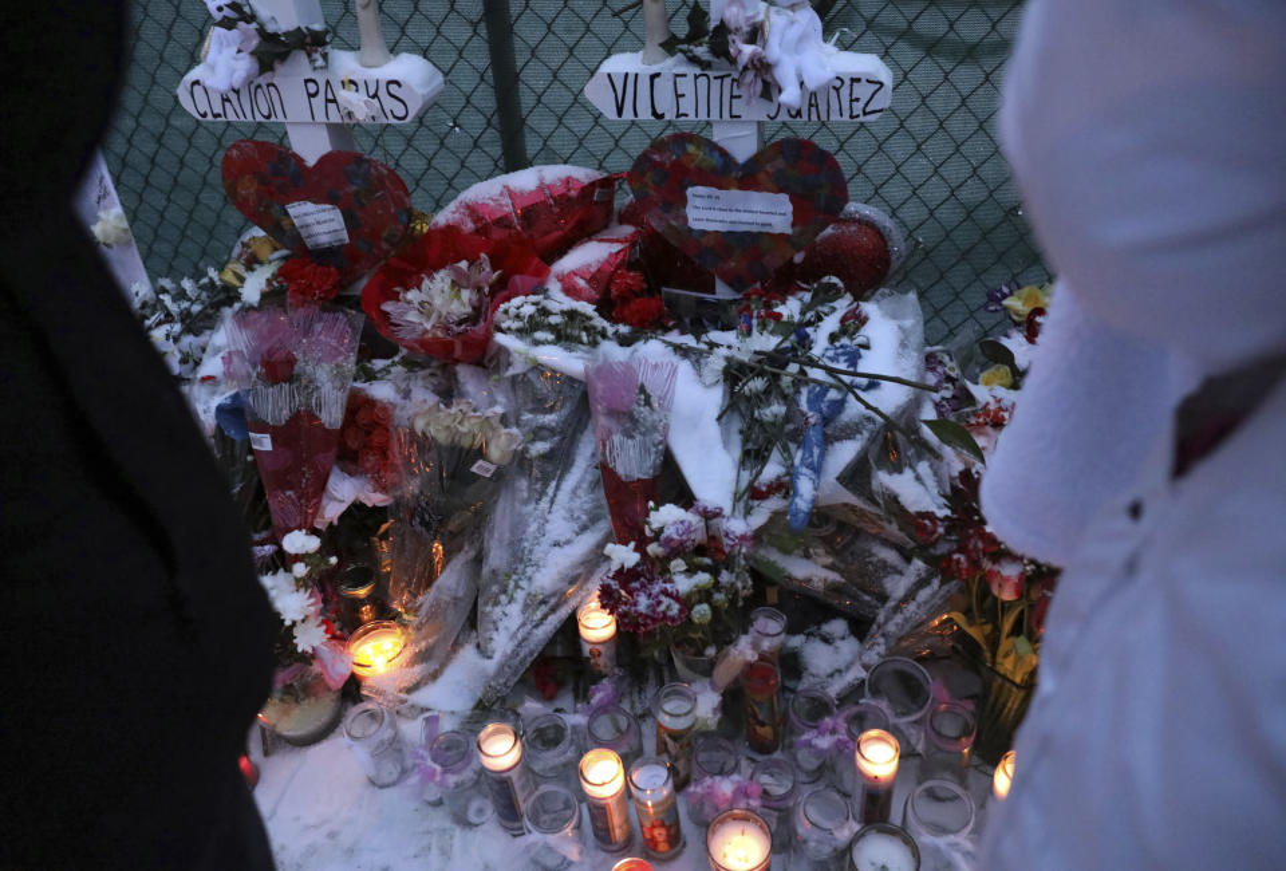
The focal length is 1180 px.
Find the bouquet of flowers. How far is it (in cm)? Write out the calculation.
Position in the image: (294, 399)
Opposite edges: (294, 308), (294, 528)
Size in pixels = 528 - 308 = 220 px
Physical size ≈ 35.4 cm
Depth = focal length × physical size / size in pixels = 1180 × 35.4 / 220 = 189.9 cm
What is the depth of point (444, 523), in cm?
196.4
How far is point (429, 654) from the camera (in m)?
1.998
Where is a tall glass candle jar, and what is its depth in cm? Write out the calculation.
Position in the image: (504, 773)
Opposite edges: (494, 722), (516, 834)
Size in pixels = √((516 - 494)² + (834 - 722)²) = 114 px
Physical size ≈ 17.1 cm
Depth = focal length × physical size / size in pixels = 1180 × 17.1 / 114 = 177.0 cm
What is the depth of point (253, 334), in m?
1.945
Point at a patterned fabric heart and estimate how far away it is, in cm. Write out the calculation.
Position in the image: (717, 213)
Opposite edges: (634, 194), (843, 208)
Size in pixels = √((843 - 634)² + (208 - 194)²) = 209 px
Physical size ≈ 35.3 cm
Depth = focal length × physical size / size in pixels = 1180 × 35.3 / 209 = 199.3 cm
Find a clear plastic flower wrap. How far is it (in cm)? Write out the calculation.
Position in the image: (527, 496)
Opposite edges: (489, 654), (556, 373)
Size in pixels = √((556 - 489)² + (654 - 373)²) = 289 px
Physical size ≈ 47.2 cm
Depth = focal length × physical size / size in pixels = 1180 × 47.2 / 289 = 192.7 cm
